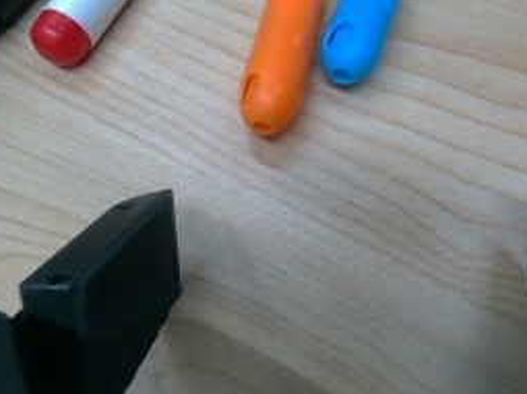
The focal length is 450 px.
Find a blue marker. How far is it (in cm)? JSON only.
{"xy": [356, 36], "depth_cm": 11.8}
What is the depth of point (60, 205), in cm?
11.3
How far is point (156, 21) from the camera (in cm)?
14.2
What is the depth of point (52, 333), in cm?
6.0
